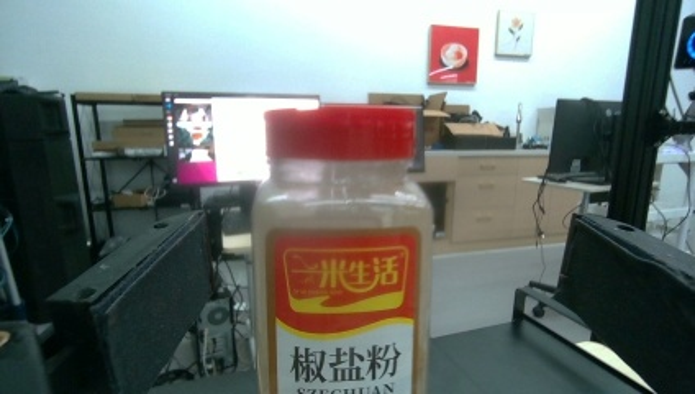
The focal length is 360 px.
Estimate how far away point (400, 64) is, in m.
3.018
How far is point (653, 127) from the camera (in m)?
1.071
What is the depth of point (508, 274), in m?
2.568
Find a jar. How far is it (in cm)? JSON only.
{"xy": [343, 210], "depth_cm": 11.8}
